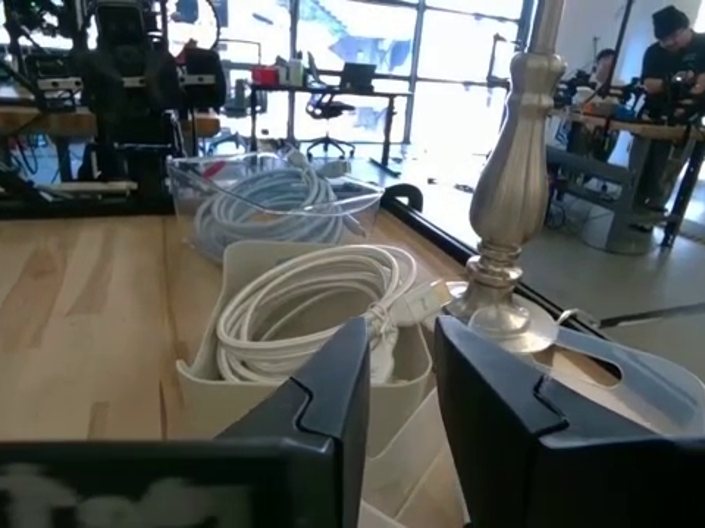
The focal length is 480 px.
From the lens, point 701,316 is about 2.4m away.
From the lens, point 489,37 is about 4.8m away.
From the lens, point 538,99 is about 0.3m away.
